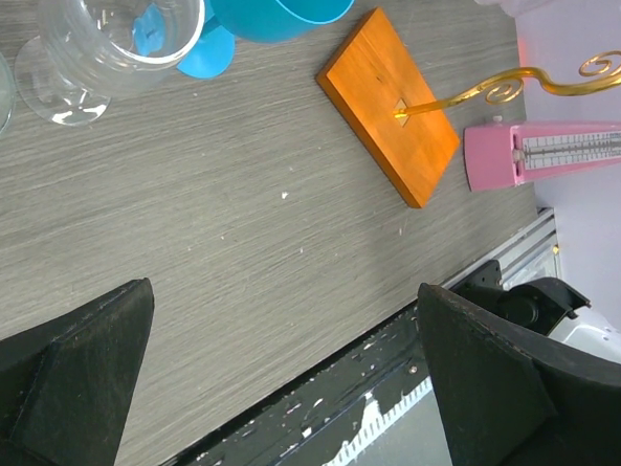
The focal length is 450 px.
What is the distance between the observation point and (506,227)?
74.0cm

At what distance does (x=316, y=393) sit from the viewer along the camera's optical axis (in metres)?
0.503

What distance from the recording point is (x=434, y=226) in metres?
0.623

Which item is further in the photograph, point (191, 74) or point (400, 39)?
point (400, 39)

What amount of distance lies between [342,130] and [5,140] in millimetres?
326

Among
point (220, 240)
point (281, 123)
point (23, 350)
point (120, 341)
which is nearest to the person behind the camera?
point (23, 350)

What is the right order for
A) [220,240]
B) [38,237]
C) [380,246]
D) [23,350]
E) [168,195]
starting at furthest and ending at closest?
[380,246]
[220,240]
[168,195]
[38,237]
[23,350]

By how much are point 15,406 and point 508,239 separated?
30.36 inches

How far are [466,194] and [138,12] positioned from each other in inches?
21.45

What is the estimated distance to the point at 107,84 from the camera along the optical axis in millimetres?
221

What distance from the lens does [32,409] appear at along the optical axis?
3.06 inches

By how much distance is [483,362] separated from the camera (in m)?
0.098

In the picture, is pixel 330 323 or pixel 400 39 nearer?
pixel 330 323

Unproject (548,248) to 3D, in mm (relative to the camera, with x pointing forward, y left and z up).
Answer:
(828, -427, -28)

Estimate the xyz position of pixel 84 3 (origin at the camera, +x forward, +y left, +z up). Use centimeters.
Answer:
(17.9, 9.2, 9.4)

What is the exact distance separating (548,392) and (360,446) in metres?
0.531

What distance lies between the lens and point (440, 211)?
0.630m

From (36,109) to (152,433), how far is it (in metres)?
0.280

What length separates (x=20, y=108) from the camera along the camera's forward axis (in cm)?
31.4

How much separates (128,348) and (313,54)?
0.423m

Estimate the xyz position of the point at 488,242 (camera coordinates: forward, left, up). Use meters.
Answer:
(0.710, -0.275, -0.014)

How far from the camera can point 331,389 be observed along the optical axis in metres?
0.517

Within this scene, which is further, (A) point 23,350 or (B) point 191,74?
(B) point 191,74
